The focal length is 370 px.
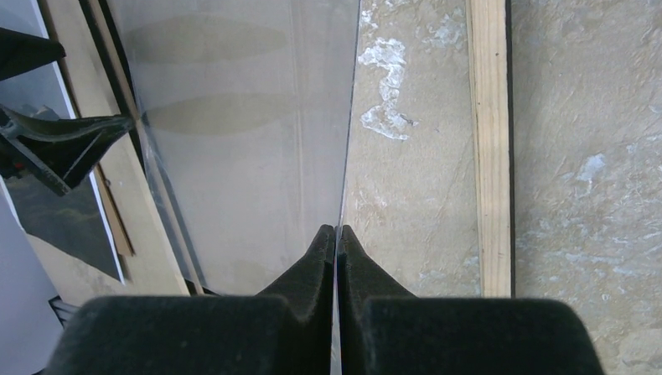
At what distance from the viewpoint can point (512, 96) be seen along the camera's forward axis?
0.184 m

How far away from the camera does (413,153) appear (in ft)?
0.744

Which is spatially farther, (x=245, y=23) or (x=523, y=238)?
(x=245, y=23)

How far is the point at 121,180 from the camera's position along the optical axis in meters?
0.417

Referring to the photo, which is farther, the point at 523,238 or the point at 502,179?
the point at 523,238

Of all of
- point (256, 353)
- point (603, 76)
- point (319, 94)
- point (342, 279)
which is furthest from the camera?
point (319, 94)

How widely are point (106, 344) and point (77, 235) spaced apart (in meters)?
0.617

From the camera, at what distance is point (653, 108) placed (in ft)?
0.523

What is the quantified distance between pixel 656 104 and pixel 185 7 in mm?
297

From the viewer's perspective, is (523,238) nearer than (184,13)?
Yes

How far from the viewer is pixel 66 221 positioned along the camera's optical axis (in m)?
0.535

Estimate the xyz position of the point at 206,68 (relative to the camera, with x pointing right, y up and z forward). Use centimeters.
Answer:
(-9.7, 9.3, 28.7)

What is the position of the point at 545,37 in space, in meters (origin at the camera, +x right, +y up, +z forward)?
(0.102, 0.071, 0.170)

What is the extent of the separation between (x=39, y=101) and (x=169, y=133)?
224 mm

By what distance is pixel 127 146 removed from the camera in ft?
1.261

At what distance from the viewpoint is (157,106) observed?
1.102 feet

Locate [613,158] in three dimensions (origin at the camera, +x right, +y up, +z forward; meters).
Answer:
(0.139, 0.014, 0.174)

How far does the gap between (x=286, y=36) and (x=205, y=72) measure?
85 mm

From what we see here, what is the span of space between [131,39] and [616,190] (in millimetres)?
371

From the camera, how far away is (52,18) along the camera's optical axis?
0.368 m

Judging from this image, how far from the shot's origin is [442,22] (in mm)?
191

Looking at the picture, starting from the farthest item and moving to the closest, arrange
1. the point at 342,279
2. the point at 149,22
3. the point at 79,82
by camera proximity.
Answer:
the point at 79,82
the point at 149,22
the point at 342,279

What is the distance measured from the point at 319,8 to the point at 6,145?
0.235 m
